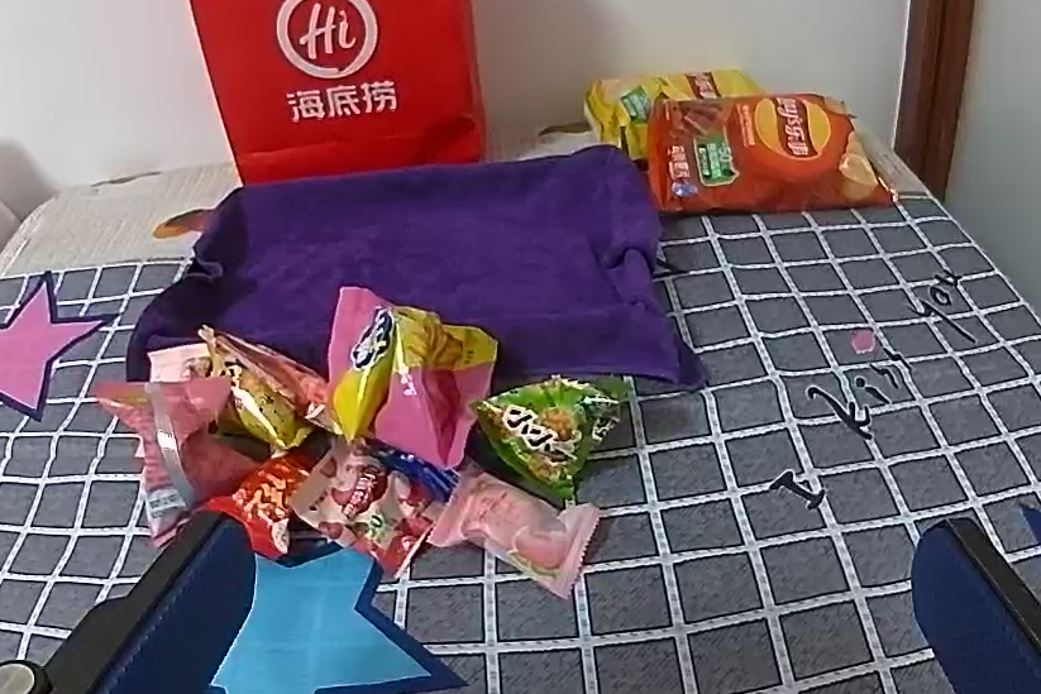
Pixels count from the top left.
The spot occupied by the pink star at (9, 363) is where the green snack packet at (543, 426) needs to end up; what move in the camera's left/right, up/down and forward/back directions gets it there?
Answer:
Left by 17.3 inches / up by 0.5 inches / forward by 4.2 inches.
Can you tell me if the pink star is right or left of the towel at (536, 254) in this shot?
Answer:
Left.
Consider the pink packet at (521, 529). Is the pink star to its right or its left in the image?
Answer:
Left.
